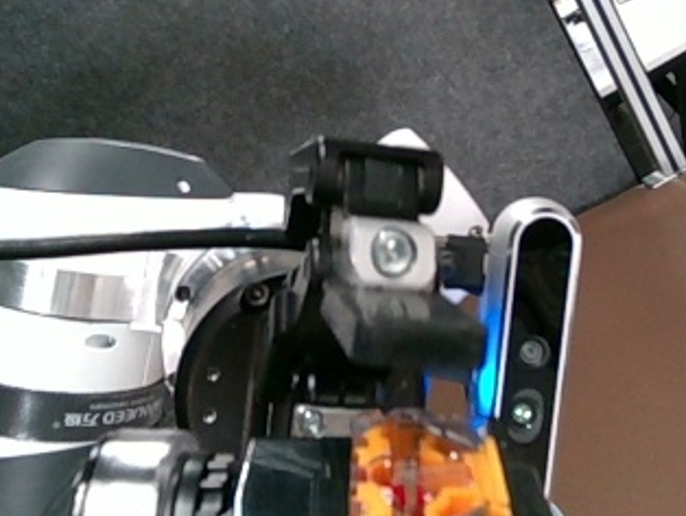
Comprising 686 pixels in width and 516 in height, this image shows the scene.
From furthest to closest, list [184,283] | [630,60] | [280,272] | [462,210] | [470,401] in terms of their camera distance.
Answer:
[630,60]
[462,210]
[184,283]
[280,272]
[470,401]

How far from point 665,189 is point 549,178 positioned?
0.600 ft

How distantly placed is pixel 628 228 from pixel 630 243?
52 millimetres

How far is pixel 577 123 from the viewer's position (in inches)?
53.27

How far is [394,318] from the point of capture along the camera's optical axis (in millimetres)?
140

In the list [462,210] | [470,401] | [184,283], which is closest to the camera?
[470,401]

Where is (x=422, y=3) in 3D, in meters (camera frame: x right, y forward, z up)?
(0.125, 1.289, 0.397)

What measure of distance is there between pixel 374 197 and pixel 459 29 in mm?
1212

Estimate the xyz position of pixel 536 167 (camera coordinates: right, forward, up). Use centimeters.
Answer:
(31.8, 137.3, 15.0)

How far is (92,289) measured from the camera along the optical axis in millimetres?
303

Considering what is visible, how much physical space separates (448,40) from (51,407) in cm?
111.0

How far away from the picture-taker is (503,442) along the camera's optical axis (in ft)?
0.67

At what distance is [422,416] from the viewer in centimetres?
14.5

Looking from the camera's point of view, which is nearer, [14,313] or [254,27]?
[14,313]

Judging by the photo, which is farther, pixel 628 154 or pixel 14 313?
pixel 628 154

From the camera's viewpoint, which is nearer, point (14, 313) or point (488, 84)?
point (14, 313)

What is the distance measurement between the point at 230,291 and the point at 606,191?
4.071 ft

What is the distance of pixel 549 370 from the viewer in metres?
0.21

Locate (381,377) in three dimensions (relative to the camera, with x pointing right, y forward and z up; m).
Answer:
(0.008, 0.186, -0.026)

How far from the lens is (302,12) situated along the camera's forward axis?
1.29 metres

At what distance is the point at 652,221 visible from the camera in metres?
1.23

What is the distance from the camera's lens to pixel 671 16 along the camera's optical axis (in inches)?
83.97
